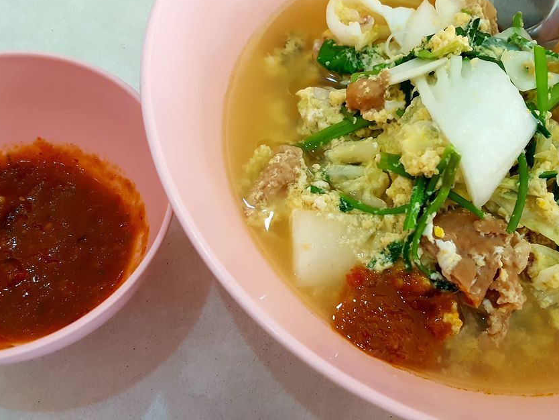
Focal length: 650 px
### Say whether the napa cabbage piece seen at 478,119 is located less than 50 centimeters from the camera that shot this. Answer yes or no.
yes

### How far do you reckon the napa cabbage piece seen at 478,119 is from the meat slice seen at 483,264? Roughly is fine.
5 centimeters

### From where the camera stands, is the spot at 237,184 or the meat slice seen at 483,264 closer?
the meat slice seen at 483,264

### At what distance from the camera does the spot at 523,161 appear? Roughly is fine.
21 centimeters

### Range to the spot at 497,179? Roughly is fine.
21 centimeters

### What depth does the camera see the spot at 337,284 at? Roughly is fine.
21 centimeters

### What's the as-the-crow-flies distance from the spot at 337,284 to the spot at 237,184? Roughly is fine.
5 centimeters

